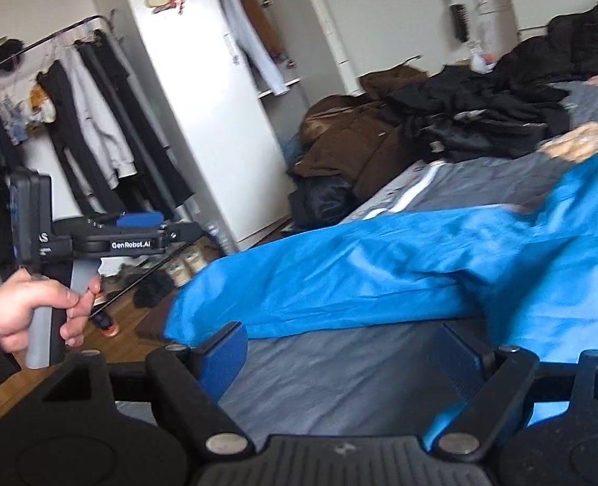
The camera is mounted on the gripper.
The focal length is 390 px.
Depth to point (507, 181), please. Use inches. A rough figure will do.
22in.
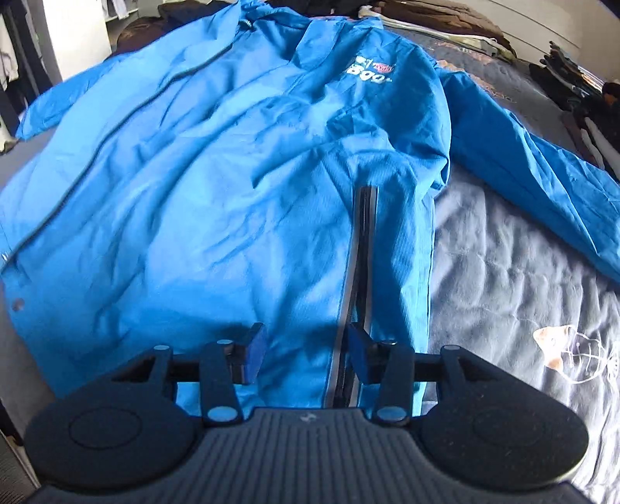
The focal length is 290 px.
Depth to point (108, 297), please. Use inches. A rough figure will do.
6in.
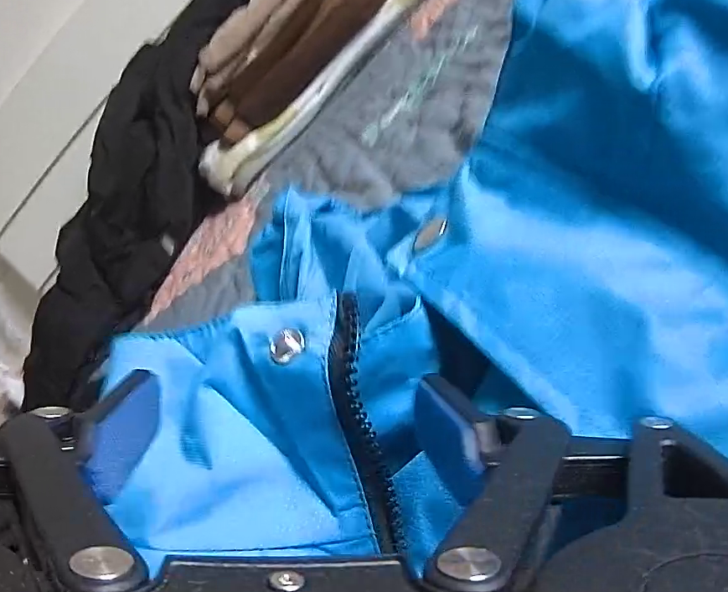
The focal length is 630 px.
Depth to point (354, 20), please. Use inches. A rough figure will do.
36in.
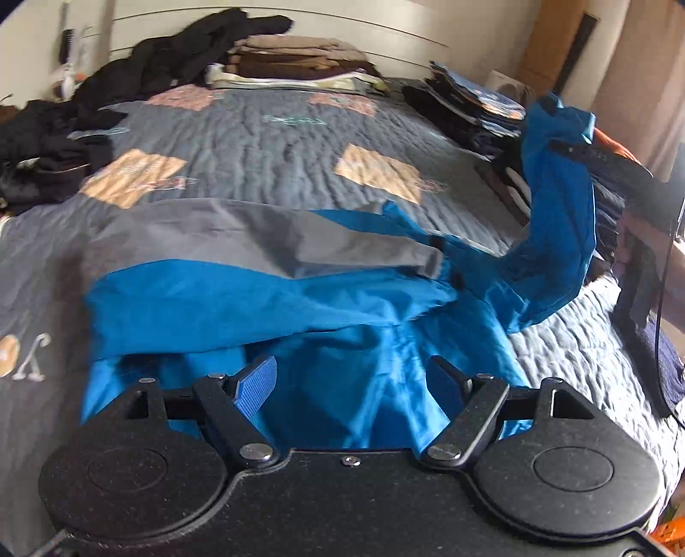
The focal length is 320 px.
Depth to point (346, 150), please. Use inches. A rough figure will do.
29in.
